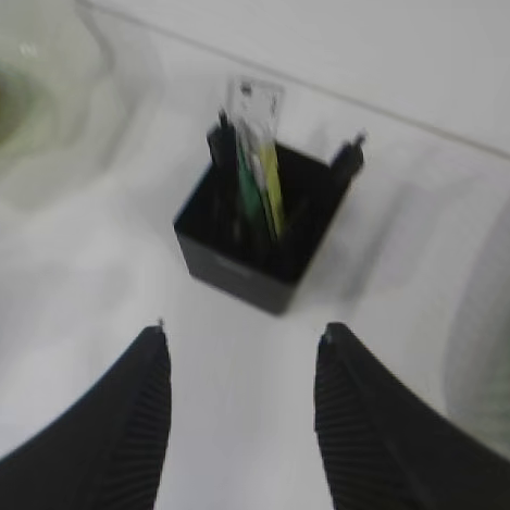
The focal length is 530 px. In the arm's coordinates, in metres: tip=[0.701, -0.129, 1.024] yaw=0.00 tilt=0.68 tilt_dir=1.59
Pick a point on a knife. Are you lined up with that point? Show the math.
Knife: at (259, 188)
Spot straight below the gripper: (240, 357)
Error right in the picture ≈ 0.012 m
Error up in the picture ≈ 0.093 m
Picture right, in the arm's axes = (cos(yaw), sin(yaw)) = (cos(0.00), sin(0.00)) = (1.000, 0.000)
Picture up, in the arm's axes = (-sin(yaw), cos(yaw)) = (0.000, 1.000)
Move = error right * picture right + error up * picture up = 0.012 * (1.000, 0.000) + 0.093 * (0.000, 1.000) = (0.012, 0.093) m
New position = tip + move = (0.701, -0.129) + (0.012, 0.093) = (0.713, -0.036) m
Distance to move = sqrt(0.012^2 + 0.093^2) = 0.094 m
Lined up (within 0.02 m)? 0.094 >= 0.02, so no
